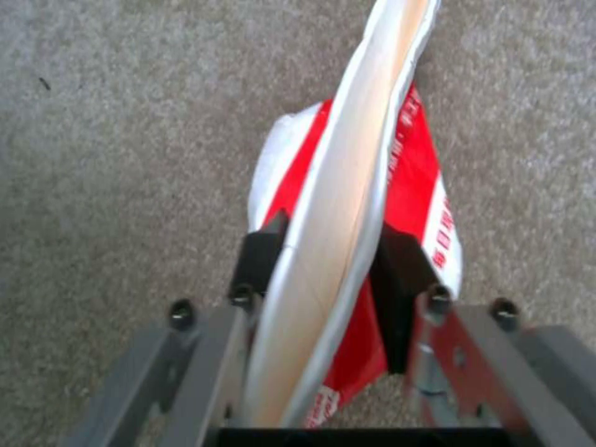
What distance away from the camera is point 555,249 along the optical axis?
0.152 metres

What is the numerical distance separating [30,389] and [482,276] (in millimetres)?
206

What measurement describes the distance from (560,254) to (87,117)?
251mm

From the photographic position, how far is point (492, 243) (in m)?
0.151

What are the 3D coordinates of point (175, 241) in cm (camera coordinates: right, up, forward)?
(-5.8, -0.6, 14.4)

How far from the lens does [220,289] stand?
139 millimetres

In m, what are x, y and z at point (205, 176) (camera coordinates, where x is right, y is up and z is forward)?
(-0.047, 0.019, 0.153)

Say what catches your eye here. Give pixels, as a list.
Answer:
- flat paper cup [347, 211]

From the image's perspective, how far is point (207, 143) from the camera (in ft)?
0.517

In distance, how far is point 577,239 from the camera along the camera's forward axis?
154mm

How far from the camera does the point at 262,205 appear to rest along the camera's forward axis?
0.459 feet

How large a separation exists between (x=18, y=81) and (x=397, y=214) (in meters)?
0.206

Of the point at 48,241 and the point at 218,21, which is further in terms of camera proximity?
the point at 218,21

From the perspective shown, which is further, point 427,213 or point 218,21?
point 218,21

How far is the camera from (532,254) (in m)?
0.151

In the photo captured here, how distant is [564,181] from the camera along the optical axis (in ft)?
0.532
